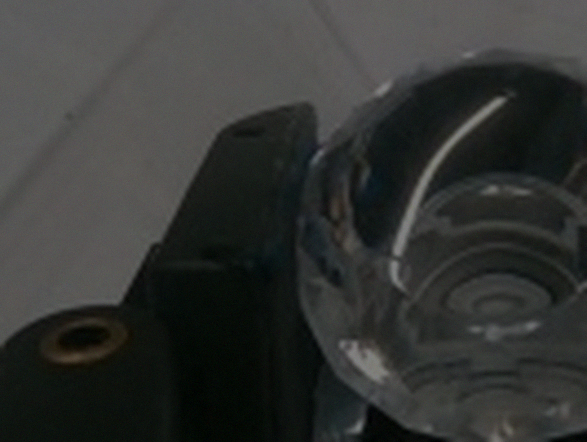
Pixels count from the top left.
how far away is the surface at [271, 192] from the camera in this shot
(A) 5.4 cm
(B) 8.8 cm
B
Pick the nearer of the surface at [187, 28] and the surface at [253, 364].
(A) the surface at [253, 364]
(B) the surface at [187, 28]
A
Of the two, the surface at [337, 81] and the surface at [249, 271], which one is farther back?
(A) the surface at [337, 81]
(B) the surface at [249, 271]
A
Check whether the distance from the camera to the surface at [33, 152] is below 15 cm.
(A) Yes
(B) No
B
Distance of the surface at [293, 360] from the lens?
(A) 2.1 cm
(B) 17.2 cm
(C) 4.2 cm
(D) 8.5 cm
D
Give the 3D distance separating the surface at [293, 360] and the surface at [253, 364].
0.6 cm
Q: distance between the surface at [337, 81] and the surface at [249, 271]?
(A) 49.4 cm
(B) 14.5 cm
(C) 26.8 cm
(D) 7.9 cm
B
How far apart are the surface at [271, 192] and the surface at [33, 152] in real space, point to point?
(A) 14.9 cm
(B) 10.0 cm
A
